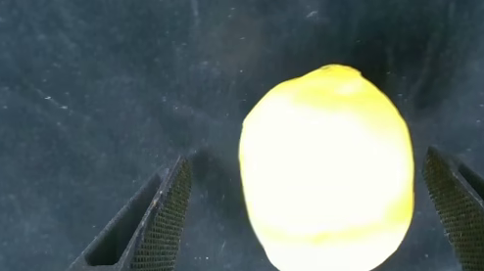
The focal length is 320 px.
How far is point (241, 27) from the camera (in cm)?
11.3
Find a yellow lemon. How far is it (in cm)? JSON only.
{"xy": [327, 154], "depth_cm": 9.3}
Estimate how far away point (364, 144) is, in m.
0.092
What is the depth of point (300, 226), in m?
0.101
